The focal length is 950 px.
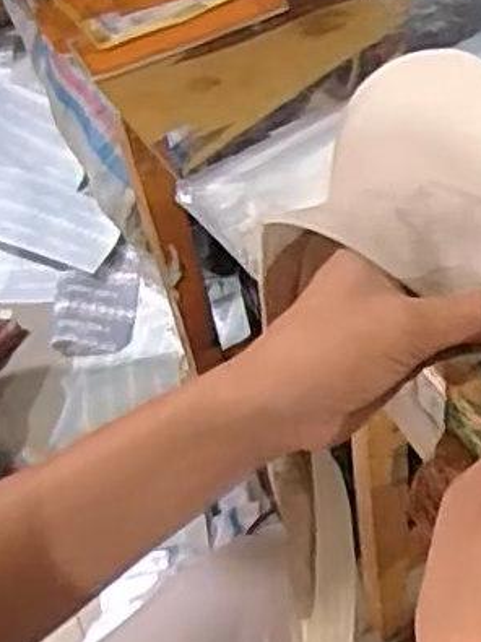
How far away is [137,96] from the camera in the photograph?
2.628 feet

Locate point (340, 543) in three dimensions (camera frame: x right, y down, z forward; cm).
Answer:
(5.2, 11.2, 49.9)

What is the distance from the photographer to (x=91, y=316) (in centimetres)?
162.3

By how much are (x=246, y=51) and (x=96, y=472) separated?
49.1 centimetres

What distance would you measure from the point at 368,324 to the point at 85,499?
13.8 cm

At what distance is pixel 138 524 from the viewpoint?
422 mm

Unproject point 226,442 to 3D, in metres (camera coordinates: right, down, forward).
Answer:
(-0.005, 0.050, 0.409)

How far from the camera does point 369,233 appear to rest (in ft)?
1.354

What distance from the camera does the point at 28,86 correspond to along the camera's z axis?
2022 mm

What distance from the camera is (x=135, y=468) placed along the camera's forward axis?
1.342 feet

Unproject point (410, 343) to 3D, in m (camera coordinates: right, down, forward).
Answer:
(0.068, 0.009, 0.378)

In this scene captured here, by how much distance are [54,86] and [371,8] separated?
93.6cm

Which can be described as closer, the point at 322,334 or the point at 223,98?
the point at 322,334

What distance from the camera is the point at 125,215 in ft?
5.074

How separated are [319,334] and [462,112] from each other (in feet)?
0.466

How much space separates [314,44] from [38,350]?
0.934m

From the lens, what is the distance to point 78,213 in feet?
5.673

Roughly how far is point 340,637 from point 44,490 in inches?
7.07

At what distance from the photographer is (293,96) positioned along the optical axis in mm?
772
